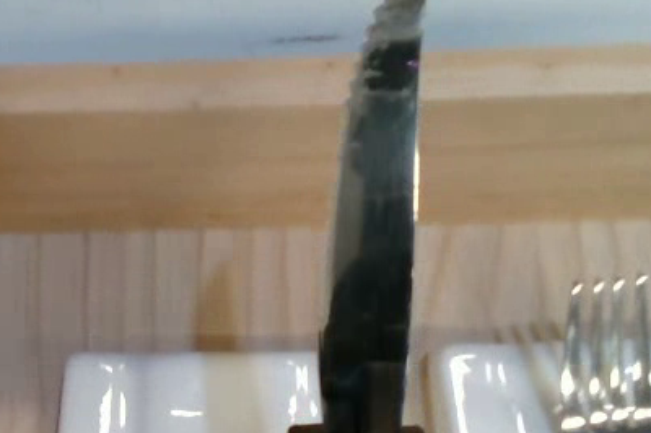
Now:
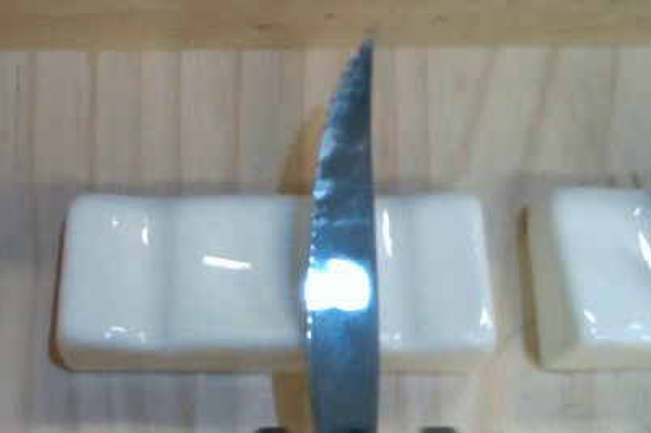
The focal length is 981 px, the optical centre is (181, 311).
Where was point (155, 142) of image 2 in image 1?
[135, 304]
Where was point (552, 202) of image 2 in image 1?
[443, 355]
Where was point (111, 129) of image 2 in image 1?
[101, 294]
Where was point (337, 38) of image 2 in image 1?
[276, 219]
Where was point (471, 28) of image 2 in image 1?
hidden
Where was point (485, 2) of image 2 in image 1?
hidden
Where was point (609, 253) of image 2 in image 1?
[484, 397]
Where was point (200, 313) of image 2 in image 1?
out of view
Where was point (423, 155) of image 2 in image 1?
hidden
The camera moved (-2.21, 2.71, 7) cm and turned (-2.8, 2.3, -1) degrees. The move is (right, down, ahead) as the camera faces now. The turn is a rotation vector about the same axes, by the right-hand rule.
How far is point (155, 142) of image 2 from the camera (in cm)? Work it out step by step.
Same point in image 1: (135, 304)
Lens distortion: small
Without the rotation = (135, 304) rotated by (2.8, -2.3, 1) degrees = (96, 255)
Parallax in y = 255 - 142 = 113 px
Pixels from centre = 255 - 311 = -56 px
Depth = (focal length * move down - pixels from centre * move ahead) / parallax = (981 * 2.71 - (-56) * 7) / 113 = (2658.51 - (-392)) / 113 = 3050.51 / 113 = 27.0 cm
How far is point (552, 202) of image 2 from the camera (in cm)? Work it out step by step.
Same point in image 1: (443, 355)
Lens distortion: small
Without the rotation = (443, 355) rotated by (2.8, -2.3, 1) degrees = (401, 311)
Parallax in x = 401 - 552 = -151 px
Pixels from centre = 401 - 181 = 220 px
Depth = (focal length * move right - pixels from centre * move ahead) / parallax = (981 * (-2.21) - 220 * 7) / (-151) = (-2168.01 - 1540) / (-151) = -3708.01 / (-151) = 24.6 cm
